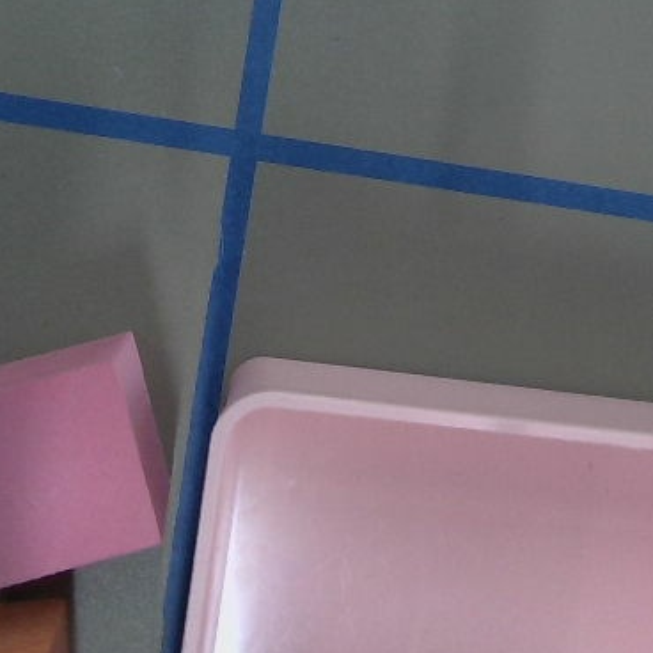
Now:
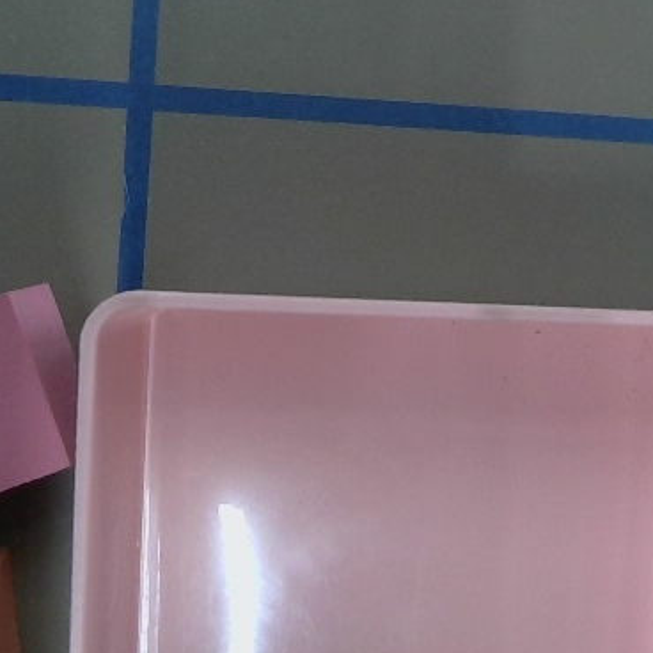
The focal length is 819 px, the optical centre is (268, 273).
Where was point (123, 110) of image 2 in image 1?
[225, 158]
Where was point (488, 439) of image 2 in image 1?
[566, 524]
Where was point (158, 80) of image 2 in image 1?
[265, 129]
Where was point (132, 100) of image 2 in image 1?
[236, 148]
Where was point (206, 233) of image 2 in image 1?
[300, 292]
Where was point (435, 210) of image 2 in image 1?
[536, 287]
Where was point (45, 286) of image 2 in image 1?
[129, 335]
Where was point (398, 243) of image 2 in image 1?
[495, 318]
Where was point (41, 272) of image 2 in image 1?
[126, 317]
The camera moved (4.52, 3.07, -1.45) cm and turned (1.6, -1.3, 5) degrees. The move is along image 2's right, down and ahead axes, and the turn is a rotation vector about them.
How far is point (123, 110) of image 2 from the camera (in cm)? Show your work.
In image 1: (225, 158)
Lens distortion: small
Corrected for the turn = (225, 158) rotated by (-1.6, 1.3, -5) degrees = (235, 185)
Parallax in x = 235 - 123 = 112 px
Pixels from centre = 235 - 268 = -33 px
Depth = (focal length * move right - pixels from centre * move ahead) / parallax = (819 * 4.52 - (-33) * (-1.45)) / 112 = (3701.88 - 47.85) / 112 = 3654.03 / 112 = 32.6 cm
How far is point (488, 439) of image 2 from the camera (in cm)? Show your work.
In image 1: (566, 524)
Lens distortion: small
Corrected for the turn = (566, 524) rotated by (-1.6, 1.3, -5) degrees = (612, 523)
Parallax in x = 612 - 488 = 124 px
Pixels from centre = 612 - 268 = 344 px
Depth = (focal length * move right - pixels from centre * move ahead) / parallax = (819 * 4.52 - 344 * (-1.45)) / 124 = (3701.88 - (-498.8)) / 124 = 4200.68 / 124 = 33.9 cm
